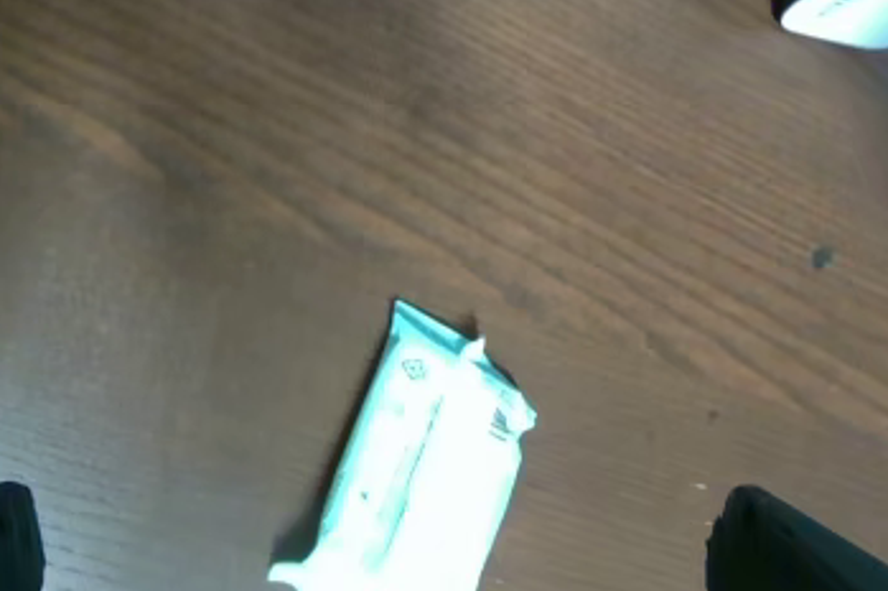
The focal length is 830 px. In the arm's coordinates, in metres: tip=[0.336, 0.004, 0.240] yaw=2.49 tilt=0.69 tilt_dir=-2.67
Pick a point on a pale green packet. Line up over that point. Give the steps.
Pale green packet: at (390, 571)
Where the gripper would land: (152, 414)
Gap right in the image ≈ 0.092 m
Gap up in the image ≈ -0.059 m
Image right, in the arm's axes = (cos(yaw), sin(yaw)) = (cos(2.49), sin(2.49)) = (-0.795, 0.606)
Image up, in the arm's axes = (-sin(yaw), cos(yaw)) = (-0.606, -0.795)
Move = gap right × image right + gap up × image up = 0.092 × (-0.795, 0.606) + (-0.059) × (-0.606, -0.795) = (-0.037, 0.103) m
Goal = tip + move = (0.336, 0.004) + (-0.037, 0.103) = (0.299, 0.107) m
Distance to move = √((-0.037)² + 0.103²) = 0.109 m
Already lined up (within 0.02 m)? 0.109 ≥ 0.02, so no
